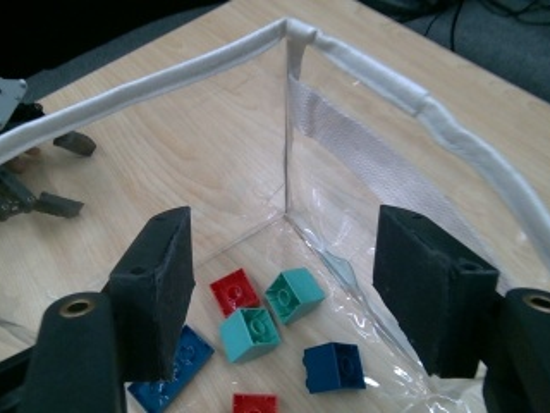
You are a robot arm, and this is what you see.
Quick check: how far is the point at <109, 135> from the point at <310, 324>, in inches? 12.2 inches
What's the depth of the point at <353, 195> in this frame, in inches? 14.7 inches
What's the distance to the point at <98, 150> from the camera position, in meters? 0.414 meters
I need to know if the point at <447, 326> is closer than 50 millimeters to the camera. No
